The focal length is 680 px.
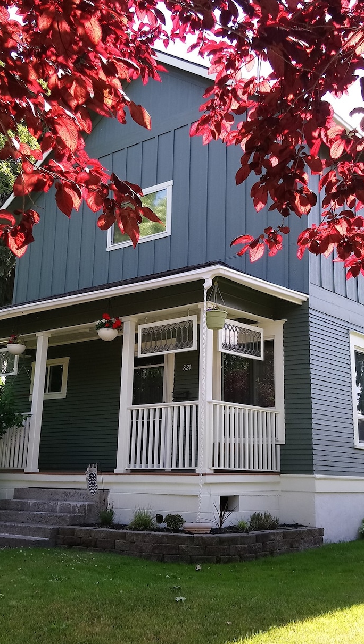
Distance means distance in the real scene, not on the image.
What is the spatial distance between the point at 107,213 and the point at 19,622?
3487 mm

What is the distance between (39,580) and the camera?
6.80 metres

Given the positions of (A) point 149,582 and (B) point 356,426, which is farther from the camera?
(B) point 356,426

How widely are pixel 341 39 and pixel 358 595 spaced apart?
5.26 metres

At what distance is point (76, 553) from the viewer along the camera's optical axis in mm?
8522

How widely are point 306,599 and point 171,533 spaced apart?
2560 mm

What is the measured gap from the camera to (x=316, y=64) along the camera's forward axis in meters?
3.38

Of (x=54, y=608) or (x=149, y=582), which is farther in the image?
(x=149, y=582)

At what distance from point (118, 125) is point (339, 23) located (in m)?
12.0

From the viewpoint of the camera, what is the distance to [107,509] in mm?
10092

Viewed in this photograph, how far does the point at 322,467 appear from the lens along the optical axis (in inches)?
415

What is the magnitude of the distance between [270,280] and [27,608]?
6.83 meters

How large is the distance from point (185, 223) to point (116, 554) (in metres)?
6.25

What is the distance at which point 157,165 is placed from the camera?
530 inches

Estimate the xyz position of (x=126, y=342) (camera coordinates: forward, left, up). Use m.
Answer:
(10.96, 0.88, -0.33)

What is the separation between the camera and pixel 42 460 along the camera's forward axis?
1434cm

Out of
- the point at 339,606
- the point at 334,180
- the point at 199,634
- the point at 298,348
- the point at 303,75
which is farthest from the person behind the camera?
the point at 298,348

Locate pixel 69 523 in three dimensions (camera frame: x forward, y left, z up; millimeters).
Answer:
(9884, 1595, -2852)

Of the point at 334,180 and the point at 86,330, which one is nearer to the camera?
the point at 334,180

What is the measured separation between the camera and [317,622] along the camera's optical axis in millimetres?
5554

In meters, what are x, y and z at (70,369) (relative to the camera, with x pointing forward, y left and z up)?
(14.11, 2.28, -0.95)

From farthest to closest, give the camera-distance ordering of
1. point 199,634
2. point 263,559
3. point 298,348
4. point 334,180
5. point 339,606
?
point 298,348 → point 263,559 → point 339,606 → point 199,634 → point 334,180

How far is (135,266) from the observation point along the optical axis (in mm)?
13336
